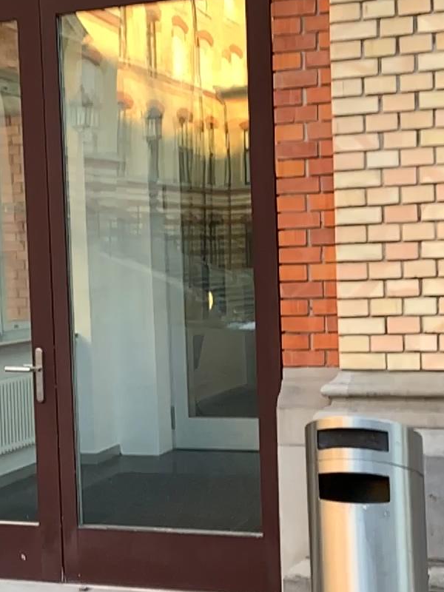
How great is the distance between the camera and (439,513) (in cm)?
434

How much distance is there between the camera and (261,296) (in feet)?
16.0

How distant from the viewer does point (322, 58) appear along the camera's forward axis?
463 centimetres

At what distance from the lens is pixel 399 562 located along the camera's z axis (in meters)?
3.73

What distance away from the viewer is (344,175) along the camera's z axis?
456cm

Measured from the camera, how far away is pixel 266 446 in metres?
4.85
